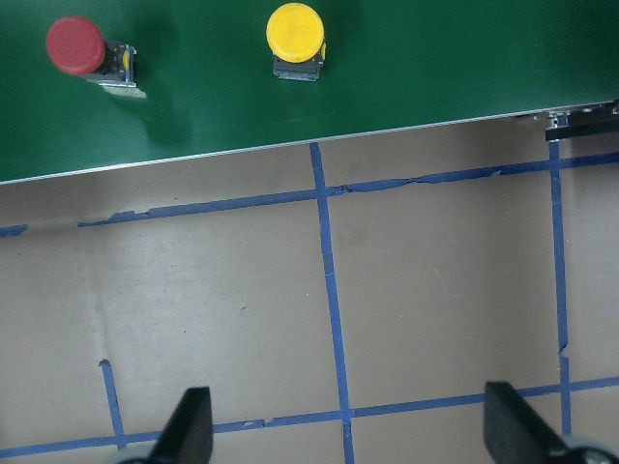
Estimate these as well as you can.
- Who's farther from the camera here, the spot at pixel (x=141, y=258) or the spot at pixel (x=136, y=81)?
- The farther one is the spot at pixel (x=141, y=258).
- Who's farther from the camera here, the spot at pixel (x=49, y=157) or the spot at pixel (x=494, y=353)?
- The farther one is the spot at pixel (x=494, y=353).
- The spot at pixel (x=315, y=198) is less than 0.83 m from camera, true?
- Yes.
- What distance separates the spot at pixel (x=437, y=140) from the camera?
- 0.45 m.
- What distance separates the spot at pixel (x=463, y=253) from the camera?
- About 0.46 m from the camera.
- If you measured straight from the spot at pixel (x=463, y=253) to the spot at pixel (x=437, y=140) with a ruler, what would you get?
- Best guess: 0.12 m.
